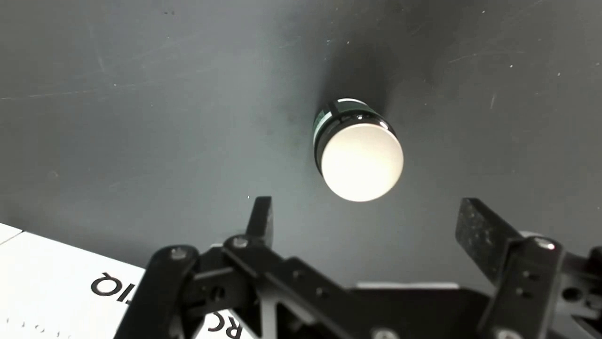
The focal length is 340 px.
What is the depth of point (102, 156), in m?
0.355
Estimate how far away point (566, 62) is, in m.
0.318
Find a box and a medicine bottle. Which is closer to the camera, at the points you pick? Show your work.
Box: pixel (61, 293), depth ≈ 34.2 cm
Medicine bottle: pixel (360, 155), depth ≈ 22.3 cm
Compare the depths: 22.3 < 34.2
Answer: medicine bottle
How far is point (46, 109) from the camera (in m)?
0.341
